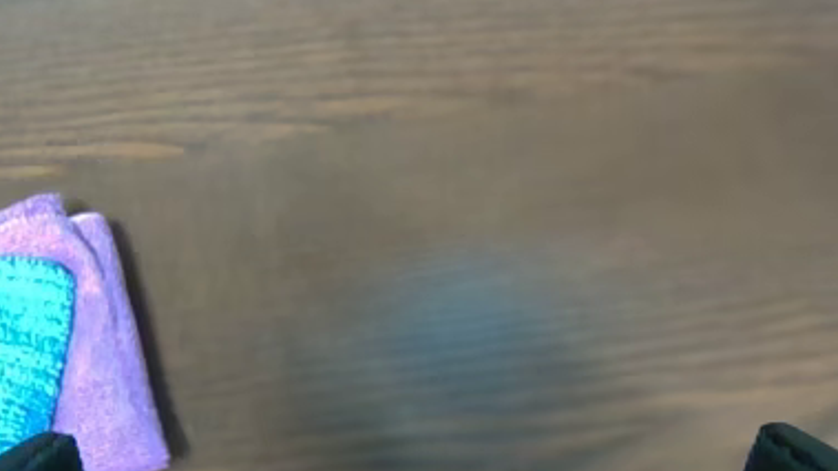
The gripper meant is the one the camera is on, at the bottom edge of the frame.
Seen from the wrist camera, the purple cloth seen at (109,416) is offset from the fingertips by 102mm to the left.
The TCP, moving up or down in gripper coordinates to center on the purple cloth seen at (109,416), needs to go 103mm down.
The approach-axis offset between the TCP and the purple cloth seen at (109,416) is 122mm.
